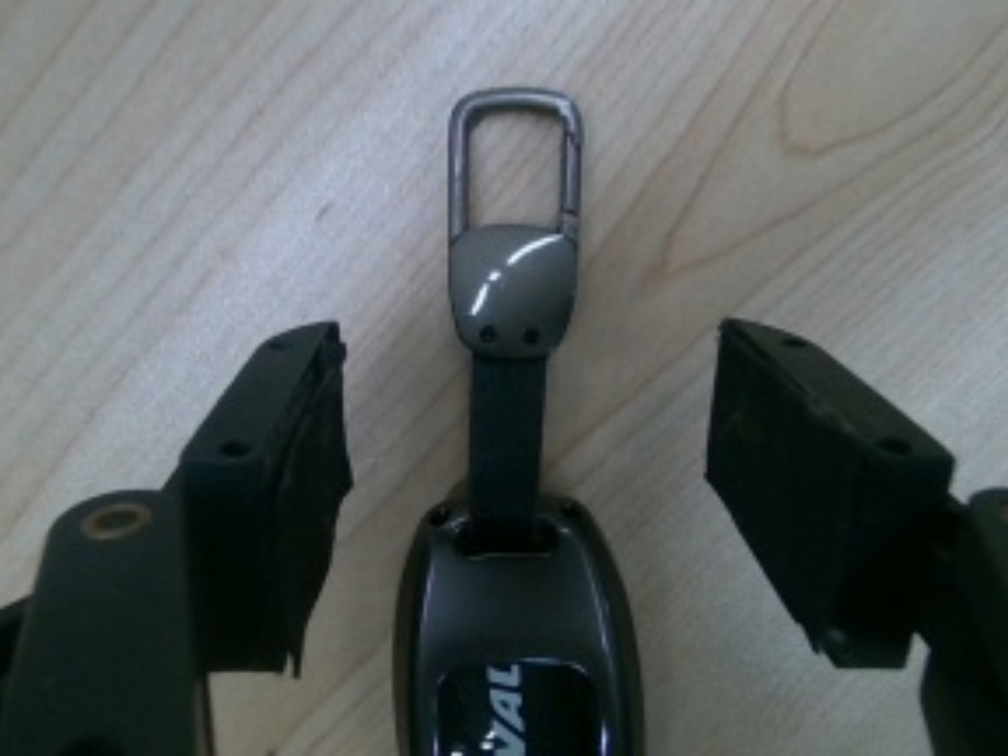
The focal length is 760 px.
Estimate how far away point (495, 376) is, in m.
0.12
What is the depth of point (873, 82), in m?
0.12
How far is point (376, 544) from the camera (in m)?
0.14
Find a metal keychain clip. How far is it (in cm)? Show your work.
Location: (509, 257)
Edges: (516, 89), (516, 358)
Size in the image = 358 − 89 = 269 px
True size ≈ 4.4 cm
Distance from the camera = focal length × true size ÷ size in the image = 760 × 4.4 ÷ 269 = 12.4 cm
